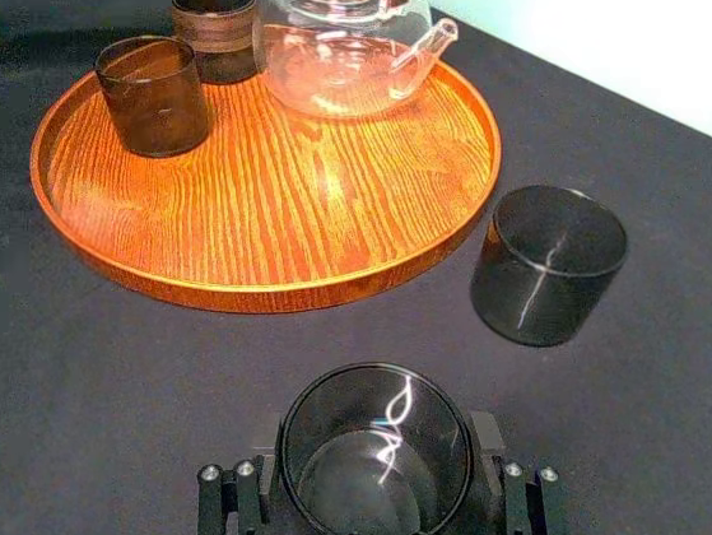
> At what distance from the camera does the round orange-brown tray at (x=279, y=194) appear (meters)? Answer in a sentence.
The distance from the camera to the round orange-brown tray at (x=279, y=194) is 0.338 m.
> How far into the scene is pixel (x=522, y=377), counting from the camera (meters)? Answer in a sentence.
From the viewpoint of this photo, pixel (x=522, y=377) is 0.251 m away.
> What's the z-distance of pixel (x=656, y=41) from the camera (meters)? Answer in a sentence.
The distance between the lens and pixel (x=656, y=41) is 0.415 m.
> Tell me if pixel (x=113, y=59) is farther away than pixel (x=80, y=349).
Yes
> What's the depth of pixel (x=282, y=255) in this frame (meters)? Answer in a sentence.
The image puts pixel (x=282, y=255) at a depth of 0.300 m.
> Say which is nearer to the lens: pixel (x=334, y=325) or pixel (x=684, y=3). Answer in a sentence.
In the depth comparison of pixel (x=334, y=325) and pixel (x=684, y=3), the closer one is pixel (x=334, y=325).
> Estimate the true distance between pixel (x=80, y=349) and the round orange-brown tray at (x=279, y=194). Use meters. Answer in a sentence.
The straight-line distance between pixel (x=80, y=349) and the round orange-brown tray at (x=279, y=194) is 0.153 m.
